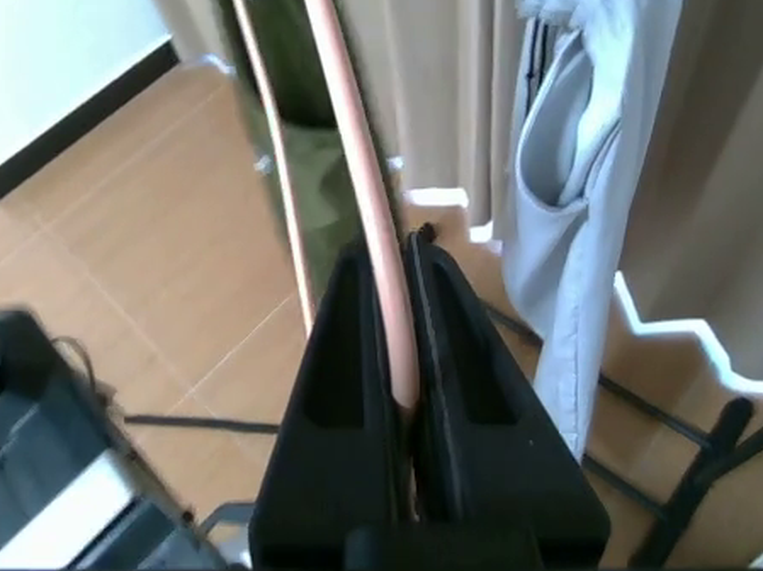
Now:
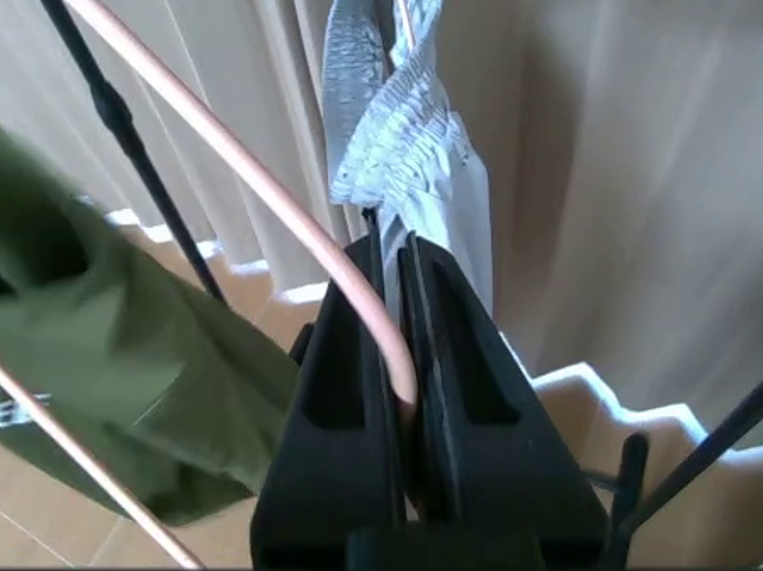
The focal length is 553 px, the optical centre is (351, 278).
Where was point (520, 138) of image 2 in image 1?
[701, 49]
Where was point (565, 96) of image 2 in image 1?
out of view
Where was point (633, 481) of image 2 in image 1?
[724, 442]
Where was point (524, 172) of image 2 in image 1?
[694, 89]
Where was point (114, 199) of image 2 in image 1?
hidden
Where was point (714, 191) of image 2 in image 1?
out of view
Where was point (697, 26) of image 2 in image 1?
out of view
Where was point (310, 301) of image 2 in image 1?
[433, 206]
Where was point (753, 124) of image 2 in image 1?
out of view
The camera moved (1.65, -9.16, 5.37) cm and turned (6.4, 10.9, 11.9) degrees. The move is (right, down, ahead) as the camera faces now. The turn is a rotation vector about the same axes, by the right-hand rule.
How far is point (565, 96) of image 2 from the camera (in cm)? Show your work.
Match in image 1: out of view, so can't triangulate
Depth by eye ≈ 65.7 cm
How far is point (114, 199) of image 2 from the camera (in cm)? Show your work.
Match in image 1: hidden, so can't triangulate
Depth by eye ≈ 130.5 cm
